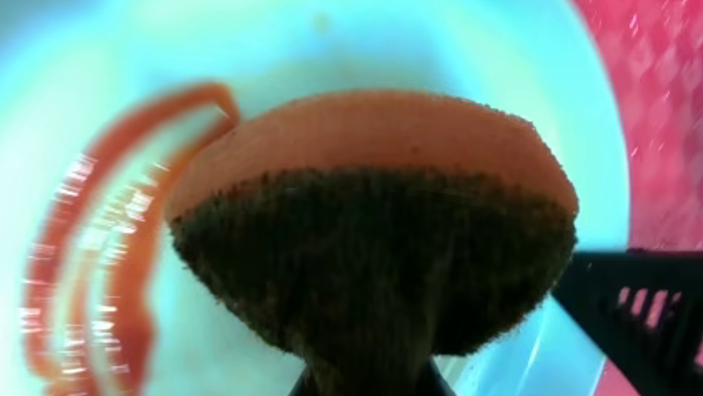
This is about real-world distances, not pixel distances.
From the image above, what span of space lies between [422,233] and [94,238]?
70mm

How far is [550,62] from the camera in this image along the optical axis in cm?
14.9

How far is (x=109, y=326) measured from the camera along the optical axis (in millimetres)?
113

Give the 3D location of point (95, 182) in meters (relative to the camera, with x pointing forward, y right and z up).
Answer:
(0.106, -0.049, 0.003)

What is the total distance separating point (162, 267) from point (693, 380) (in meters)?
0.133

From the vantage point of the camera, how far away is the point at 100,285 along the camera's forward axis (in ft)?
0.363

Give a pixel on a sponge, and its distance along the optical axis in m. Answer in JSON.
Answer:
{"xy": [373, 225], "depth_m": 0.072}

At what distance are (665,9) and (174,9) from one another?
0.168 m

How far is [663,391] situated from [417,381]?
3.97 inches

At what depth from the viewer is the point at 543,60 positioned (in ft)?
0.486

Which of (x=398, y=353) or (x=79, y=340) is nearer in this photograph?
(x=398, y=353)

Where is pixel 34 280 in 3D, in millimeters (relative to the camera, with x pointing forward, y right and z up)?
(105, -60, -15)

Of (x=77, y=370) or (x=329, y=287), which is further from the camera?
(x=77, y=370)

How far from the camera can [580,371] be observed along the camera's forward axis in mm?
175

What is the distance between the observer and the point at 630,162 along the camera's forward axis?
0.622 ft

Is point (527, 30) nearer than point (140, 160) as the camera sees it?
No

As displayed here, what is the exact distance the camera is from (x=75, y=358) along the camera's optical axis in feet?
0.366

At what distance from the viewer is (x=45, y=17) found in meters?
0.096
